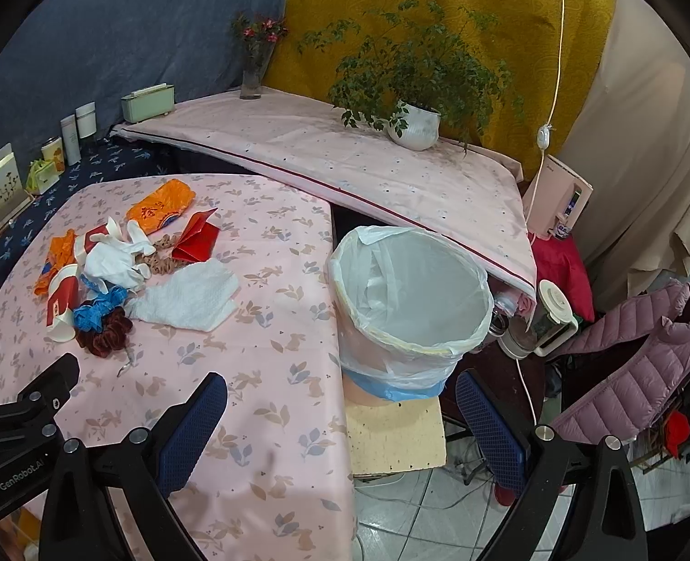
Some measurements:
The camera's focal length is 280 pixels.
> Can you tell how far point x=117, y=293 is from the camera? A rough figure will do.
24 cm
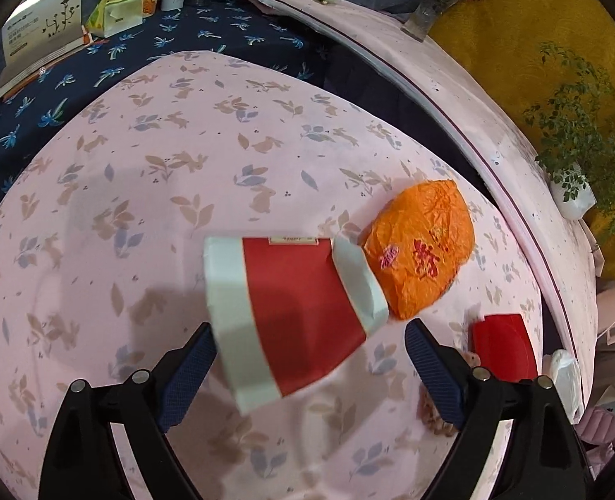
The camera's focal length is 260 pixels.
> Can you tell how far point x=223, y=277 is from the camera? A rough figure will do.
12 cm
